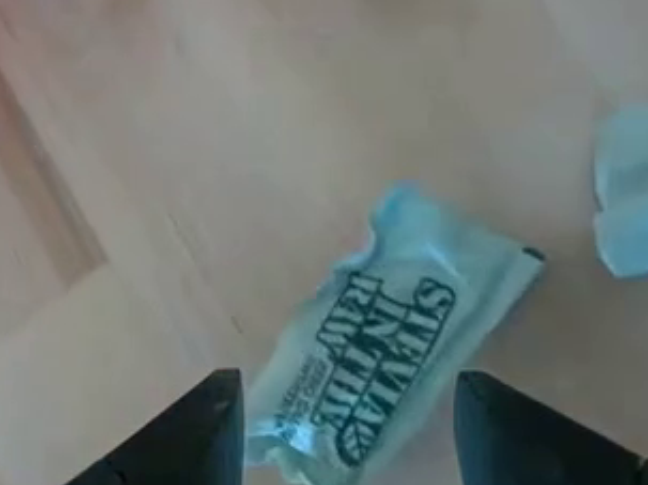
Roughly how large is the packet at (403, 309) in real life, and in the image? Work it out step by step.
Physical size ≈ 5.2 cm
Opposite edges: (282, 472), (470, 222)
Apparent size = √((470 − 282)² + (472 − 222)²) = 313 px
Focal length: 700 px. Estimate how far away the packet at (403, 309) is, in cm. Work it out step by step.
Depth = focal length × physical size / apparent size = 700 × 5.2 / 313 = 11.6 cm
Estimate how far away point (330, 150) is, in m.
0.123
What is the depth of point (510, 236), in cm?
11.4
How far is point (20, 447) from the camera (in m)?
0.136
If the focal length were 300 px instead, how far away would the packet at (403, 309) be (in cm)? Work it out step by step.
Depth = focal length × physical size / apparent size = 300 × 5.2 / 313 = 5.0 cm
